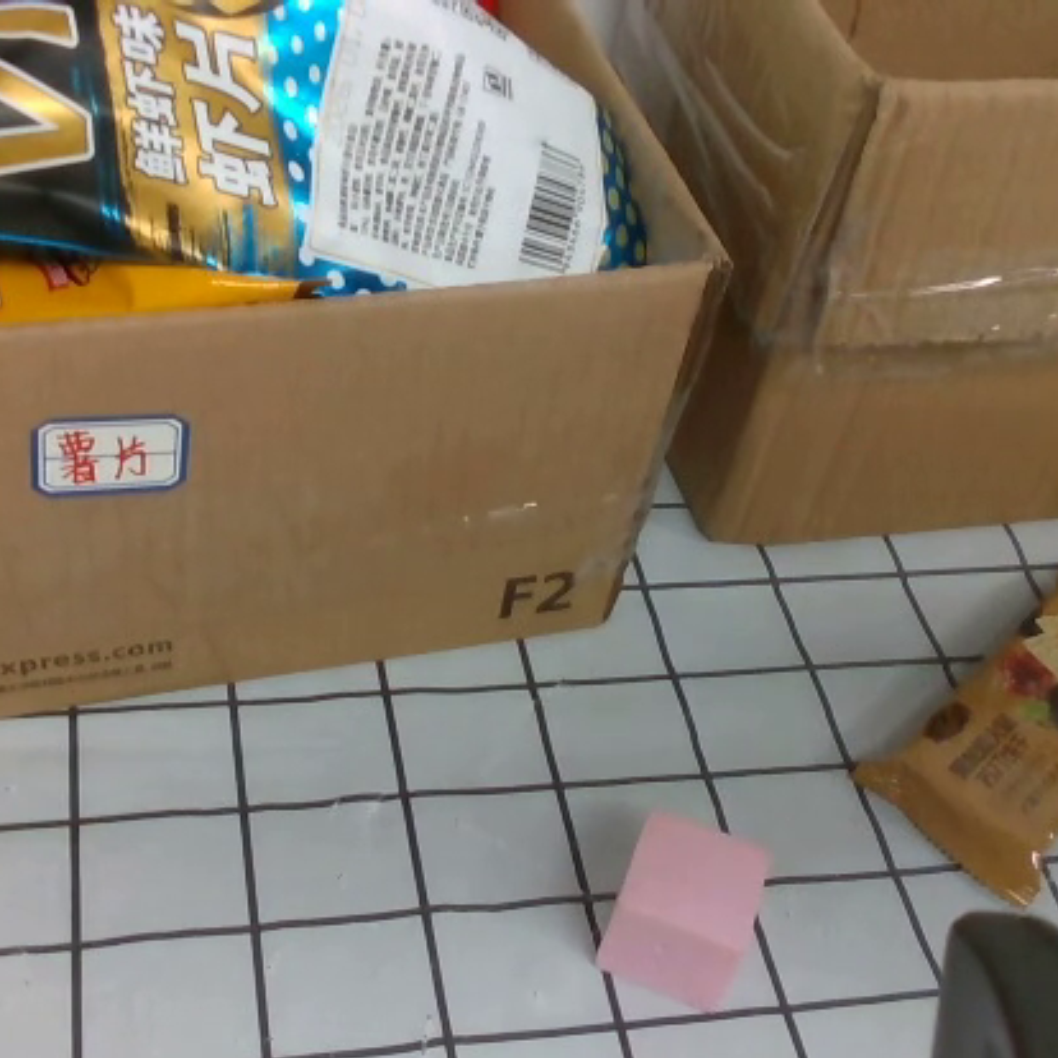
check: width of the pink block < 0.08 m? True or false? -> True
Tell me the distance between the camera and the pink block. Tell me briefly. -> Maybe 0.405 m.
